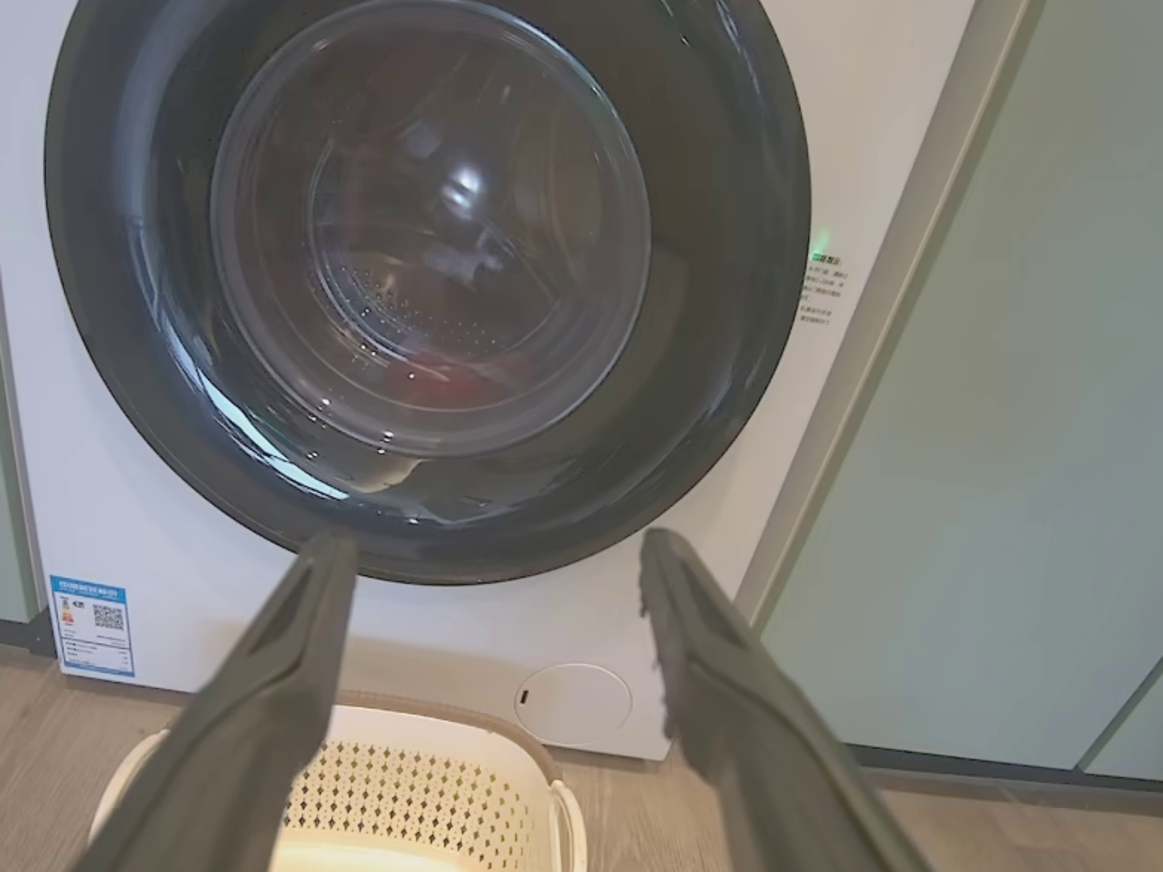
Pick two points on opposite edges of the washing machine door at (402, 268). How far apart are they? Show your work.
Real size ≈ 49.4 cm
Opposite edges: (60, 268), (802, 268)
Size in pixels = 802 - 60 = 742 px
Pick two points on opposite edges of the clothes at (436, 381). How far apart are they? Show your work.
Real size ≈ 9.8 cm
Opposite edges: (391, 381), (514, 381)
Size in pixels = 514 - 391 = 123 px
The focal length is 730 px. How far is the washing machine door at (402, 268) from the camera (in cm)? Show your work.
Depth = focal length * real size / size in pixels = 730 * 49.4 / 742 = 48.6 cm
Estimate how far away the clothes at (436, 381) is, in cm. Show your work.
Depth = focal length * real size / size in pixels = 730 * 9.8 / 123 = 58.2 cm
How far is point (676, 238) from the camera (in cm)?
48.7
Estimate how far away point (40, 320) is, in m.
0.535
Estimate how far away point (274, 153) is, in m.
0.498
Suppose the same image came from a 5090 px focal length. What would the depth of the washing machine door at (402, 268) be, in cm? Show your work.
Depth = focal length * real size / size in pixels = 5090 * 49.4 / 742 = 338.9 cm
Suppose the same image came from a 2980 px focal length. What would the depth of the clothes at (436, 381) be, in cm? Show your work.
Depth = focal length * real size / size in pixels = 2980 * 9.8 / 123 = 237.4 cm
